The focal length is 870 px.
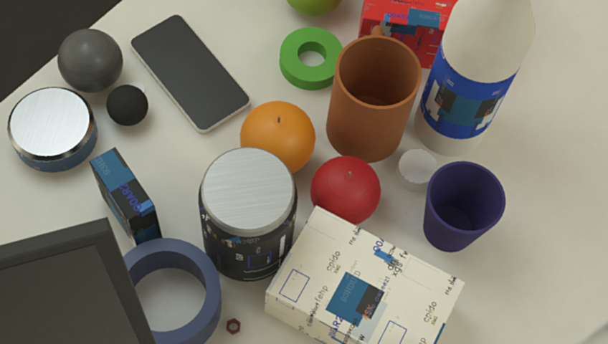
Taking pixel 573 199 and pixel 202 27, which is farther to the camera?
pixel 202 27

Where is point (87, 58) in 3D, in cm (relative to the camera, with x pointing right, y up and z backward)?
(-21.7, 11.4, -86.7)

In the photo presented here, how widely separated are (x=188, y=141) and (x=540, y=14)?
432mm

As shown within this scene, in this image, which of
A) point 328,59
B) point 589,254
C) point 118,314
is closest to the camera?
point 118,314

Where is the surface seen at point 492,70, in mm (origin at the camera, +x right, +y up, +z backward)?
(166, 89, -761)

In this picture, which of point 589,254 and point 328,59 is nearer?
point 589,254

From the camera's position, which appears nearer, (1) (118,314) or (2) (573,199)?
(1) (118,314)

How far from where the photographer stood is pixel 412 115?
3.064 feet

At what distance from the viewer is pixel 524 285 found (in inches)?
33.78

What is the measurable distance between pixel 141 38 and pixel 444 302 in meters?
0.43

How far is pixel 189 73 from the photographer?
930 millimetres

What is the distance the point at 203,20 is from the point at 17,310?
579mm

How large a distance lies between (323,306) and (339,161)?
147 millimetres

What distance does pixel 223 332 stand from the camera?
82.0 cm

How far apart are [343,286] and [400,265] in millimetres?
56

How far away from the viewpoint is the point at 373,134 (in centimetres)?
84.7

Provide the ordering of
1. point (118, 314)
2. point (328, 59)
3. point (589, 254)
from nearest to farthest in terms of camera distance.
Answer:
point (118, 314), point (589, 254), point (328, 59)

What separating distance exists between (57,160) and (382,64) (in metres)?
0.34

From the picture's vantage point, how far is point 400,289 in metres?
0.78

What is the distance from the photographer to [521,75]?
964mm

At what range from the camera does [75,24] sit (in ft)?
6.71

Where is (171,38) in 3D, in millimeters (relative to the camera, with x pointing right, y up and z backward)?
(-145, 146, -948)

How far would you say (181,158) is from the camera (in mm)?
896
